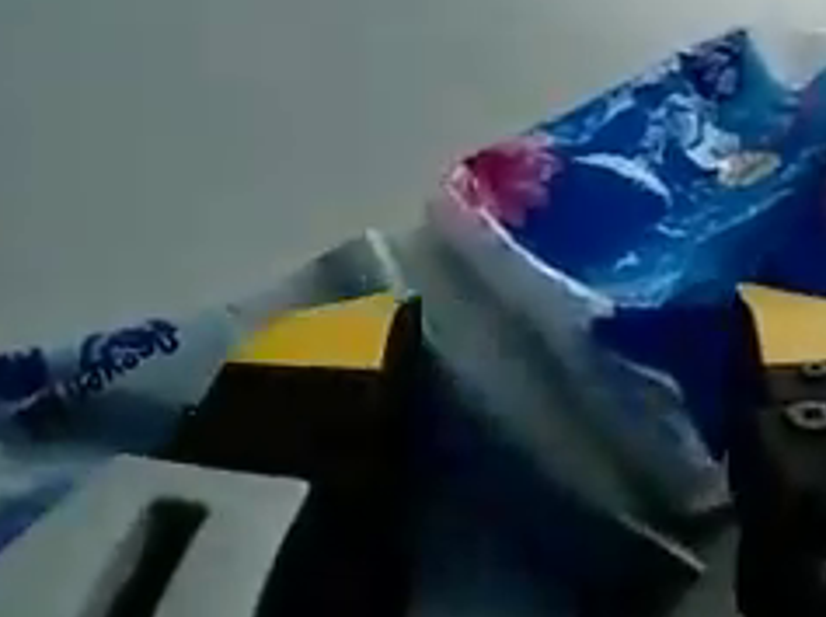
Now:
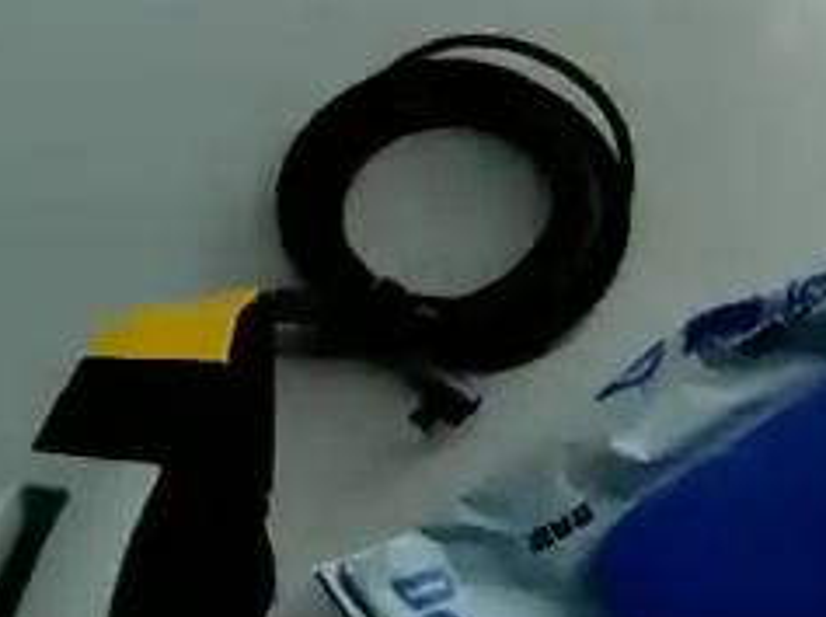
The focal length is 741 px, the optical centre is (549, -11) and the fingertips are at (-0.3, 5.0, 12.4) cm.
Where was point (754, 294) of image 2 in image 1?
[36, 347]
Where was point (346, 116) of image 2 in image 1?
out of view
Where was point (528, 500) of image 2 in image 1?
out of view
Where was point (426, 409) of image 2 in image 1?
out of view
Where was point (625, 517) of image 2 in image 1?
out of view
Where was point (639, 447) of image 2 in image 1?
out of view
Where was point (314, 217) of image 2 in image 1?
out of view
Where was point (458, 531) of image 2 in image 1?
out of view
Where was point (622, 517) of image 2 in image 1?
out of view
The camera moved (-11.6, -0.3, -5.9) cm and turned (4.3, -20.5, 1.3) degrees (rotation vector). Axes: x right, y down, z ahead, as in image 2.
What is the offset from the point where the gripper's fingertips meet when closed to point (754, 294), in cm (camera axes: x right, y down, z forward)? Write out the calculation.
In image 1: (36, 347)
Lens distortion: too large to triangulate
Depth ≈ 19.2 cm
Right of the camera ≈ 5.8 cm
Down from the camera ≈ 8.7 cm
From the fingertips = (right, down, depth) − fingertips = (5.8, 8.7, 19.2) − (-0.3, 5.0, 12.4) = (6.1, 3.7, 6.8) cm
Would the fingertips close on that exact spot? no
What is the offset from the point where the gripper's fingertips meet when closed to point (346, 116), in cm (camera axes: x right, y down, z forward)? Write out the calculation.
In image 1: out of view, so can't triangulate
Depth ≈ 23.0 cm
Right of the camera ≈ -6.5 cm
Down from the camera ≈ 4.1 cm
From the fingertips = (right, down, depth) − fingertips = (-6.5, 4.1, 23.0) − (-0.3, 5.0, 12.4) = (-6.2, -0.9, 10.6) cm
Would the fingertips close on that exact spot? no
